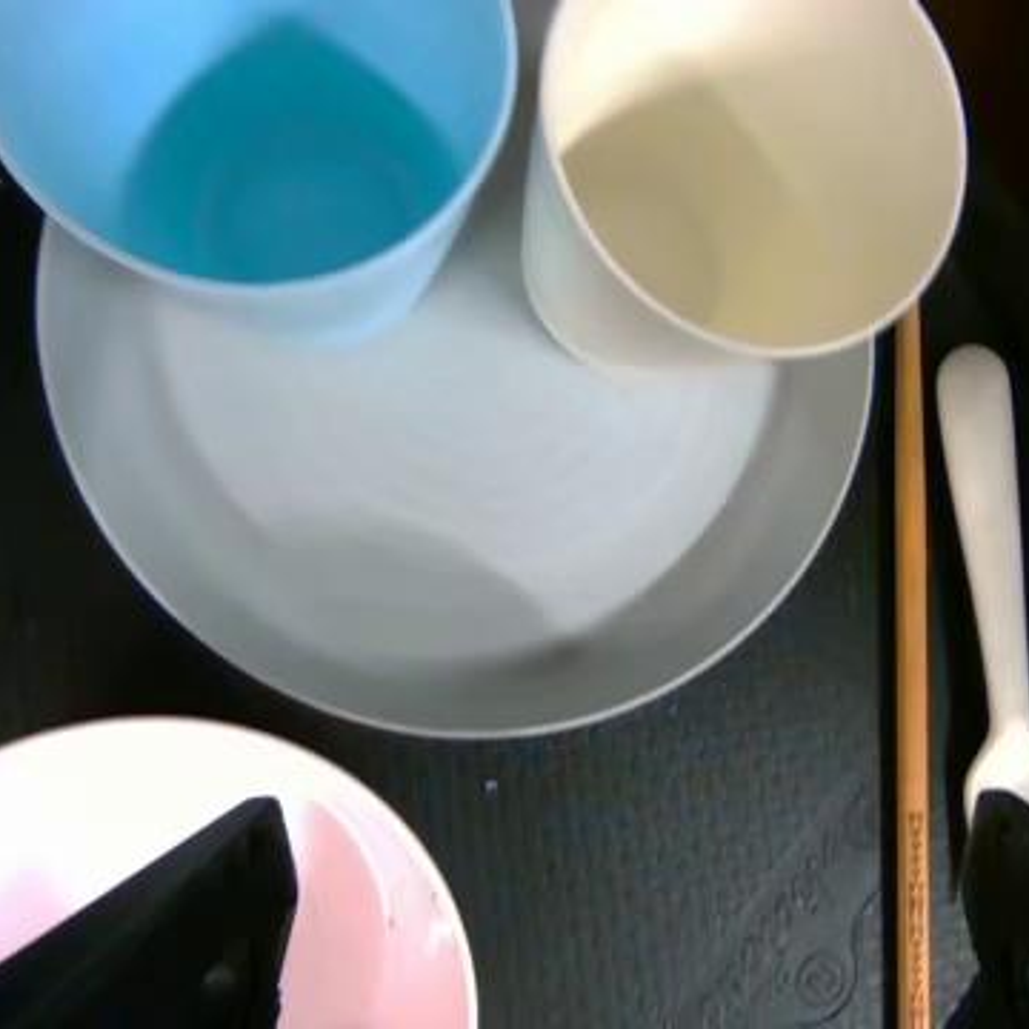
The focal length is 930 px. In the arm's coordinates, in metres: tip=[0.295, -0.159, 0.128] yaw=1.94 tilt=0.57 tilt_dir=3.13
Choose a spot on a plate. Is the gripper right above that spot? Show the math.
Plate: pixel (1, 847)
Where the gripper would land: (505, 697)
Gap right in the image ≈ -0.098 m
Gap up in the image ≈ -0.026 m
Image right, in the arm's axes = (cos(yaw), sin(yaw)) = (cos(1.94), sin(1.94)) = (-0.361, 0.933)
Image up, in the arm's axes = (-sin(yaw), cos(yaw)) = (-0.933, -0.361)
Move = gap right * image right + gap up * image up = -0.098 * (-0.361, 0.933) + (-0.026) * (-0.933, -0.361) = (0.060, -0.082) m
Target = tip + move = (0.295, -0.159) + (0.060, -0.082) = (0.355, -0.241) m
Distance to move = sqrt(0.060^2 + (-0.082)^2) = 0.102 m
Lined up (within 0.02 m)? 0.102 >= 0.02, so no
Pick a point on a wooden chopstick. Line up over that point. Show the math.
Wooden chopstick: pixel (910, 413)
Where the gripper would land: (505, 697)
Gap right in the image ≈ 0.108 m
Gap up in the image ≈ 0.073 m
Image right, in the arm's axes = (cos(yaw), sin(yaw)) = (cos(1.94), sin(1.94)) = (-0.361, 0.933)
Image up, in the arm's axes = (-sin(yaw), cos(yaw)) = (-0.933, -0.361)
Move = gap right * image right + gap up * image up = 0.108 * (-0.361, 0.933) + 0.073 * (-0.933, -0.361) = (-0.107, 0.074) m
Target = tip + move = (0.295, -0.159) + (-0.107, 0.074) = (0.188, -0.085) m
Distance to move = sqrt((-0.107)^2 + 0.074^2) = 0.130 m
Lined up to begin with (within 0.02 m)? 0.130 >= 0.02, so no
